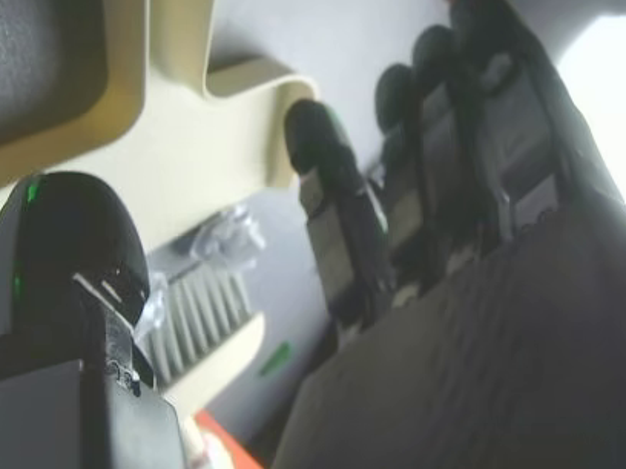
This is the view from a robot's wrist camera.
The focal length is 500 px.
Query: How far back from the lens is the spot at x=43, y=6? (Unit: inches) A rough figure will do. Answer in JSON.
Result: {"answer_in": 6}
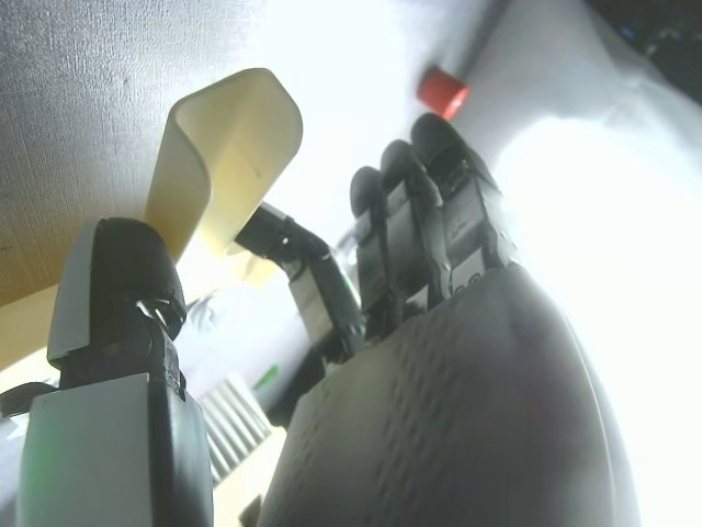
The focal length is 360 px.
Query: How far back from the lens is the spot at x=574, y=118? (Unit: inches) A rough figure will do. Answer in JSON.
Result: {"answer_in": 12}
